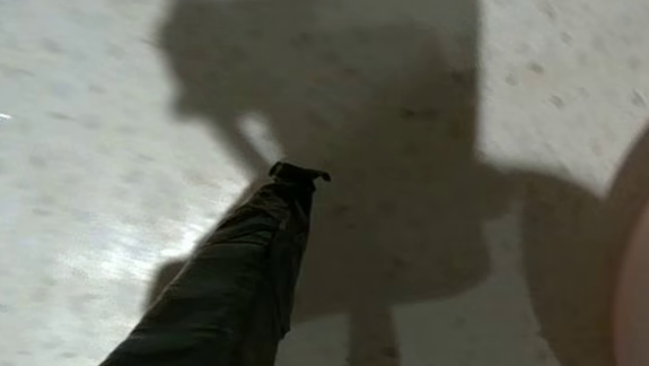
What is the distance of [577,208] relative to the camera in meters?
0.174

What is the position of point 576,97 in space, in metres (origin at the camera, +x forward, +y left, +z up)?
(0.173, -0.060, 0.021)

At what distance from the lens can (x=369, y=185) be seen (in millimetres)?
171

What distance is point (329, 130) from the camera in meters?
0.170

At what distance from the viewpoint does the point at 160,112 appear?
167 mm

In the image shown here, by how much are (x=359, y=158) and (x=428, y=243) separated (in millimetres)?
25

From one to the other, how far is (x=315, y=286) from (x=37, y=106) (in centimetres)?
6.8

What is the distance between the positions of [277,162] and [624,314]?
0.089 m

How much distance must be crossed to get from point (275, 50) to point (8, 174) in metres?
0.060

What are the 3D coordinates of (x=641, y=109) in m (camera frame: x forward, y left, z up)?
(0.174, -0.078, 0.019)

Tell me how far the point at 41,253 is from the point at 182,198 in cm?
3.0

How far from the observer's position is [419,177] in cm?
17.1

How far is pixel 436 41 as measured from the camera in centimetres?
17.0

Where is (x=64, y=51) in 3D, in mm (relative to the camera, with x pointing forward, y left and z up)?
(166, 51, 26)

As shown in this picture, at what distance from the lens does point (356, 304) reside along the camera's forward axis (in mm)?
170

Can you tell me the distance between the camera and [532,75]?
6.77 inches

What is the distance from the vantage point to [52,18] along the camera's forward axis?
166 millimetres

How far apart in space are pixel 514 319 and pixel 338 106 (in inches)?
2.56
